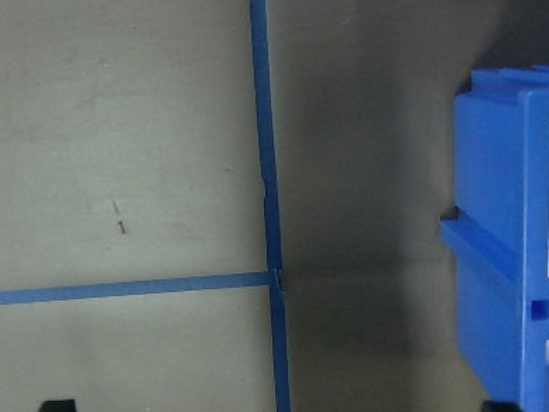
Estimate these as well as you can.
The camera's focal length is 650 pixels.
Of the spot at pixel (55, 17) and the spot at pixel (546, 148), the camera is farther from the spot at pixel (55, 17).
From where the picture was taken, the spot at pixel (350, 34) is about 0.411 m away.
The spot at pixel (441, 95) has a depth from the camera of 0.423 m.
The distance between the lens and the spot at pixel (6, 136) is 0.416 m.
The camera is separated from the spot at pixel (539, 58) by 0.420 m.
The Euclidean distance from the spot at pixel (350, 34) to the spot at pixel (6, 136) measures 0.231 m.
